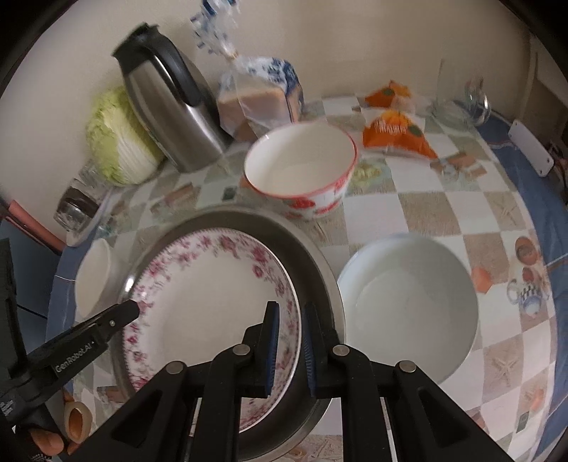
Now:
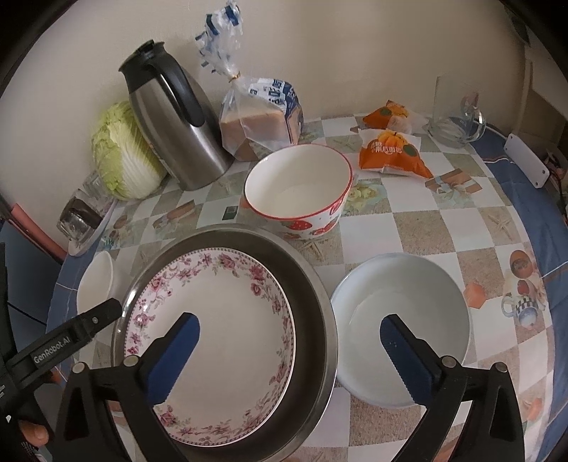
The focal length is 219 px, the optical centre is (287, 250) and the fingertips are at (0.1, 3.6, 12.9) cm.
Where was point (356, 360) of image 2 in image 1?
[363, 345]
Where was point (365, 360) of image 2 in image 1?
[372, 343]
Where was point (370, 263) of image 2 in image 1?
[377, 243]
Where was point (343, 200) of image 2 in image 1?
[347, 178]
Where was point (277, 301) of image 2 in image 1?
[281, 284]
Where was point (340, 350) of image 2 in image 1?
[347, 334]
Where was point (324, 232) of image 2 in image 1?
[328, 211]
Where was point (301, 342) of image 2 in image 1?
[307, 326]
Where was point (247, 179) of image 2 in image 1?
[247, 158]
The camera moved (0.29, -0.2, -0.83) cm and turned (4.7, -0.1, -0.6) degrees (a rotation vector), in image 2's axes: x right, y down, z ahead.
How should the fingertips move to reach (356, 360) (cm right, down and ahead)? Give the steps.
In image 1: (363, 345)
Lens distortion: too large to triangulate
Depth by eye ~ 15.3 cm
Right of the camera ~ 5.5 cm
Down from the camera ~ 8.8 cm
Offset = (right, down, depth) - fingertips = (5.5, 8.8, 15.3) - (0.1, 3.6, 12.9) = (5.4, 5.2, 2.4) cm
Between the fingers? no
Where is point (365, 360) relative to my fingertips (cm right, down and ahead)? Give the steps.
In image 1: (372, 343)
Lens distortion: too large to triangulate
Depth by eye ~ 15.5 cm
Right of the camera ~ 6.4 cm
Down from the camera ~ 9.0 cm
Offset = (right, down, depth) - fingertips = (6.4, 9.0, 15.5) - (0.1, 3.6, 12.9) = (6.3, 5.4, 2.6) cm
Between the fingers? no
